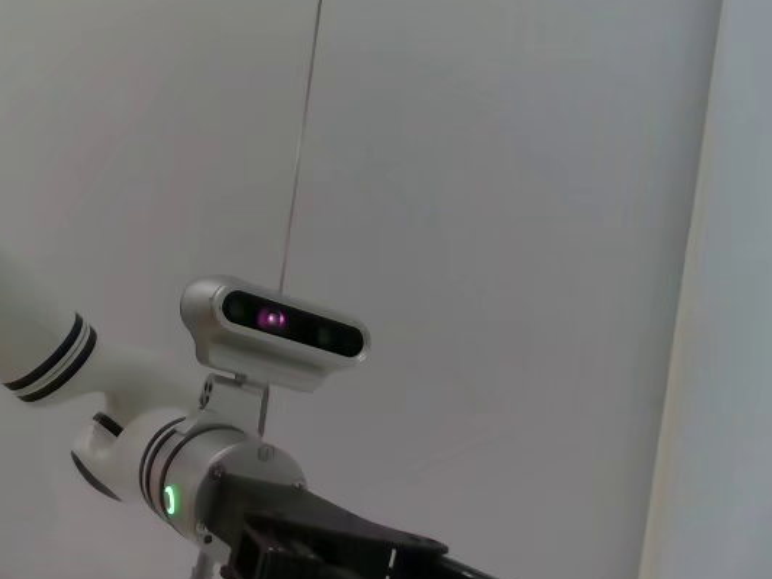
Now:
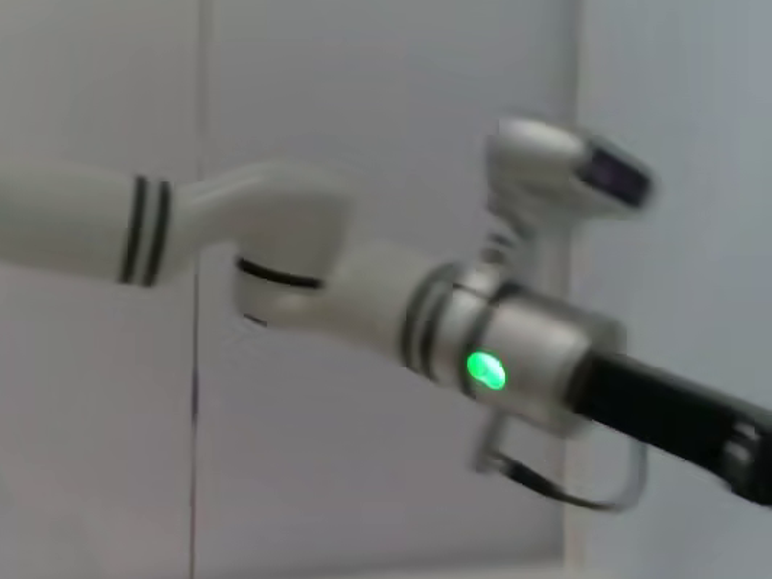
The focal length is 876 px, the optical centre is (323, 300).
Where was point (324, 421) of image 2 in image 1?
[389, 446]
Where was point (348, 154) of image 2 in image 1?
[445, 174]
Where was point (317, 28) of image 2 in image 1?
[427, 41]
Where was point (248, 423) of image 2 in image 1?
[311, 438]
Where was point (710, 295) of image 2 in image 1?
out of view
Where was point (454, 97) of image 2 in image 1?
[565, 125]
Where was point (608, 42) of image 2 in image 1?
[739, 82]
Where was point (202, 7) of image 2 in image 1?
[312, 12]
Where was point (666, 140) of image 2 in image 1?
out of view
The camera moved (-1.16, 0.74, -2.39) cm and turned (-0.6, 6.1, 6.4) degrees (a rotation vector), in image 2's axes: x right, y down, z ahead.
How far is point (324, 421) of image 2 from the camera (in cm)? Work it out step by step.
Same point in image 1: (389, 446)
Lens distortion: small
Without the rotation = (389, 446) rotated by (0.6, -6.1, -6.4) degrees = (311, 433)
Shift in x = 311 − 324 = -13 px
Pixels from centre = 311 − 323 = -12 px
Depth = (focal length × move right − pixels from centre × move ahead) / shift = (876 × (-1.16) − (-12) × (-2.39)) / (-13) = (-1016.16 − 28.68) / (-13) = -1044.84 / (-13) = 80.4 cm
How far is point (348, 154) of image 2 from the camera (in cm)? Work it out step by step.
Same point in image 1: (445, 174)
Lens distortion: small
Without the rotation = (445, 174) rotated by (0.6, -6.1, -6.4) degrees = (336, 158)
Shift in x = 336 − 348 = -12 px
Pixels from centre = 336 − 323 = 13 px
Depth = (focal length × move right − pixels from centre × move ahead) / shift = (876 × (-1.16) − 13 × (-2.39)) / (-12) = (-1016.16 − (-31.07)) / (-12) = -985.09 / (-12) = 82.1 cm
